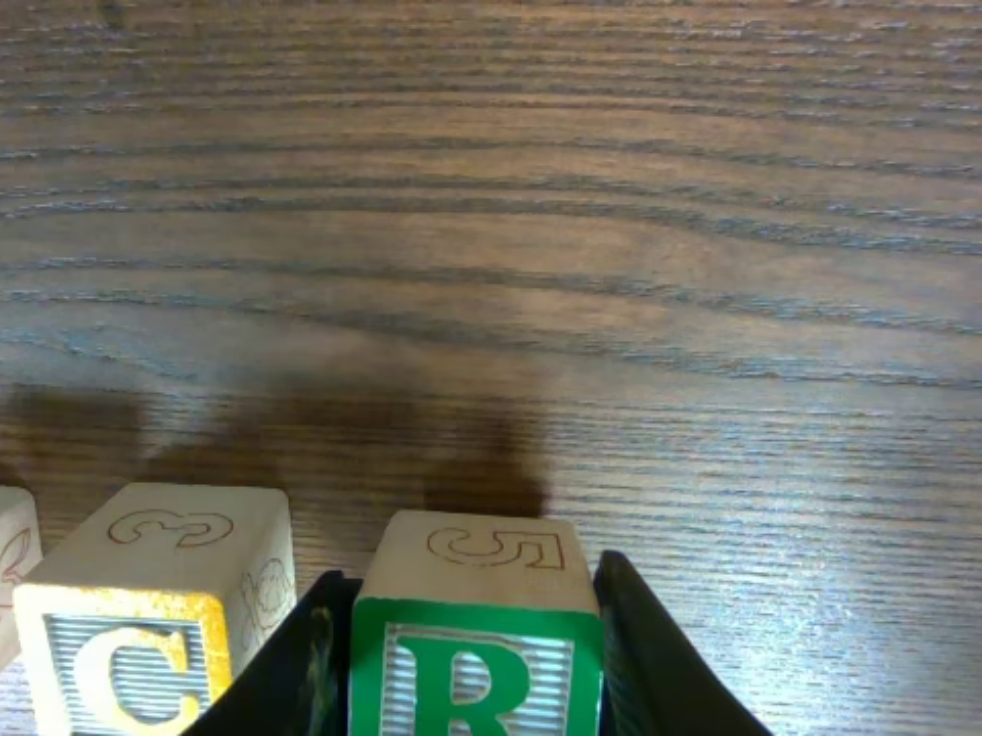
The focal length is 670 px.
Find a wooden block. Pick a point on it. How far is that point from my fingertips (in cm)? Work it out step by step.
Where the fingertips would meet: at (450, 604), depth ≈ 9.5 cm
Wooden block: at (477, 622), depth ≈ 7.8 cm
Ahead = object depth - fingertip depth = 7.8 - 9.5 = -1.7 cm
Right of the fingertips ≈ 0.3 cm
Down from the fingertips ≈ -0.4 cm
Distance = √(ahead² + right² + down²) = √((-1.7)² + 0.3² + (-0.4)²) = 1.8 cm
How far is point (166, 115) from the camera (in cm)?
9.9
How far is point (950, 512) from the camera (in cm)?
11.0
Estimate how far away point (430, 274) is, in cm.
10.4
